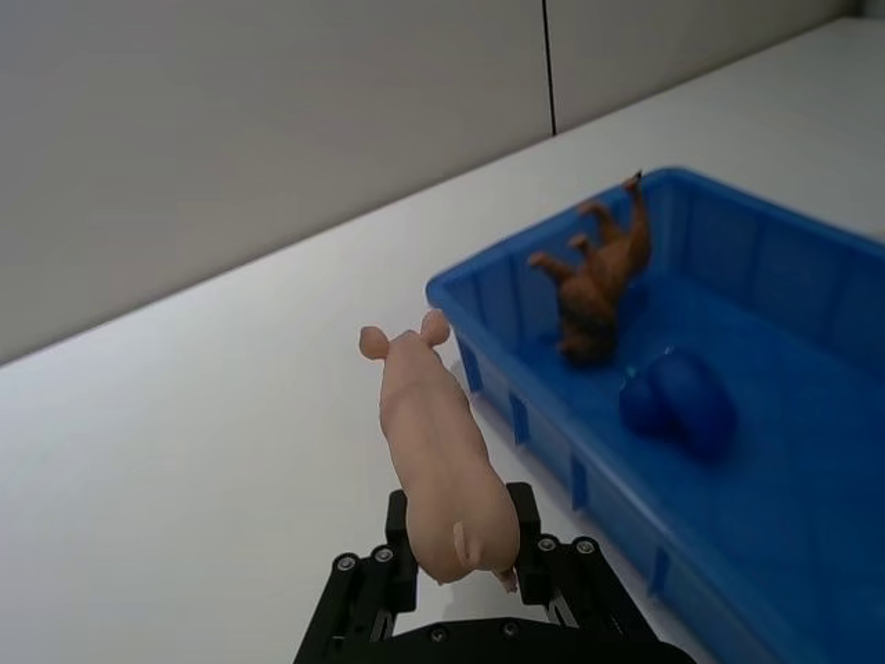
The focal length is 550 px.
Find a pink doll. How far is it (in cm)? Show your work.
Pixel: (440, 458)
Opposite edges: (395, 471), (486, 447)
Apparent span = sqrt((486 - 395)^2 + (471 - 447)^2) = 94 px
Actual span: about 2.7 cm
Depth = focal length * actual span / apparent span = 550 * 2.7 / 94 = 15.8 cm
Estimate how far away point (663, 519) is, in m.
0.166
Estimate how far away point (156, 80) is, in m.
0.385
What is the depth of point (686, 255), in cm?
33.5
